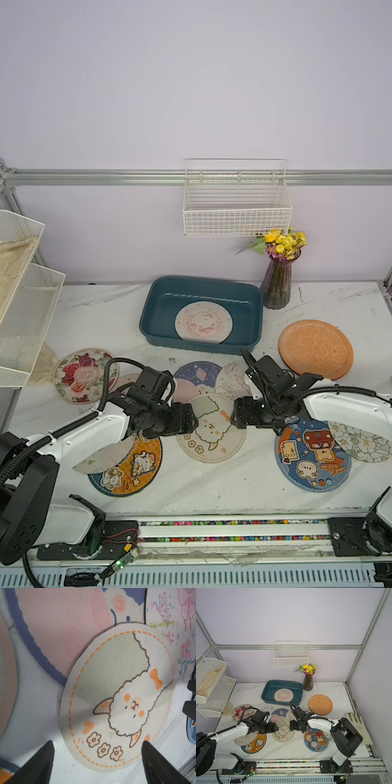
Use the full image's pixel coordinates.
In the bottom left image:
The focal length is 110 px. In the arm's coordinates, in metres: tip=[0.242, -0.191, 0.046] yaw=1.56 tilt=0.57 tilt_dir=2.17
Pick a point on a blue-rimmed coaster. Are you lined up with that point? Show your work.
Blue-rimmed coaster: at (55, 630)
Going straight down, the gripper lands at: (88, 730)
Gap right in the image ≈ -0.028 m
Gap up in the image ≈ 0.092 m
Image right, in the arm's axes = (cos(yaw), sin(yaw)) = (cos(1.56), sin(1.56)) = (0.011, 1.000)
Image up, in the arm's axes = (-sin(yaw), cos(yaw)) = (-1.000, 0.011)
Move = gap right × image right + gap up × image up = -0.028 × (0.011, 1.000) + 0.092 × (-1.000, 0.011) = (-0.092, -0.027) m
Goal = tip + move = (0.242, -0.191) + (-0.092, -0.027) = (0.150, -0.218) m
Length of the move = √((-0.092)² + (-0.027)²) = 0.096 m
Lined up (within 0.02 m)? 0.096 ≥ 0.02, so no
